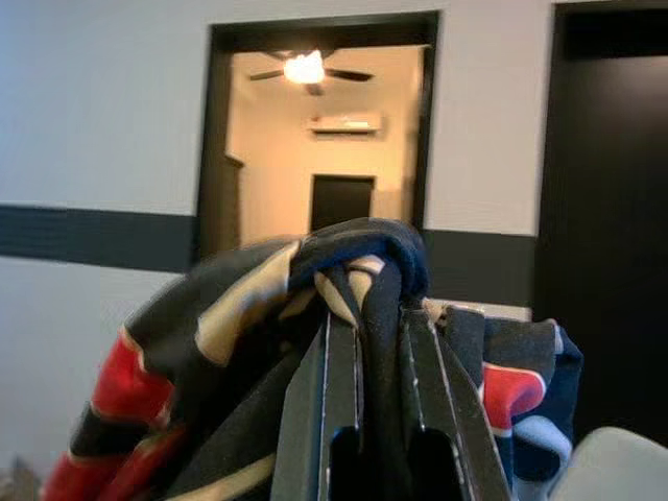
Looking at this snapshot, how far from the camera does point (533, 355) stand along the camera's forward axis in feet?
0.368

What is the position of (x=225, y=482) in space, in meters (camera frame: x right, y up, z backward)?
(-0.021, -0.045, -0.081)

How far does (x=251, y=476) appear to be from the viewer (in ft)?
0.261

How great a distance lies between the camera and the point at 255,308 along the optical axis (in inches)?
3.81

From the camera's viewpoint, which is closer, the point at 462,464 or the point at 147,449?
the point at 462,464

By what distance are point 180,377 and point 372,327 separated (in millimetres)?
46

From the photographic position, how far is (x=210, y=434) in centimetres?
9.7

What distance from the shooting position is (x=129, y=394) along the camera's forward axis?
101mm

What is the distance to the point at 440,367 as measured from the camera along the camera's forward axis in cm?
7.9

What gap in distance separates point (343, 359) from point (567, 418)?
0.086 metres

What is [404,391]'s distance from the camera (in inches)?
2.96

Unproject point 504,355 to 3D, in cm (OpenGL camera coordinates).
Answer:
(4.5, -2.9, -11.3)

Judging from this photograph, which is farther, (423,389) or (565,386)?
(565,386)

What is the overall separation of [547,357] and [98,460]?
118mm

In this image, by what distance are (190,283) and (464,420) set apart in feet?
0.232

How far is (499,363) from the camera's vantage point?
0.112 metres

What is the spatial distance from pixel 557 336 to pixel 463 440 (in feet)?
0.225

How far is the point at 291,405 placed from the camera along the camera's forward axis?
2.93 inches

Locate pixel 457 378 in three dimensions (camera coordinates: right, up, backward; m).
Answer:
(0.023, -0.025, -0.079)

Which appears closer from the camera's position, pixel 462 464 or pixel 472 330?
pixel 462 464

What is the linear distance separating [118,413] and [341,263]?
2.56 inches
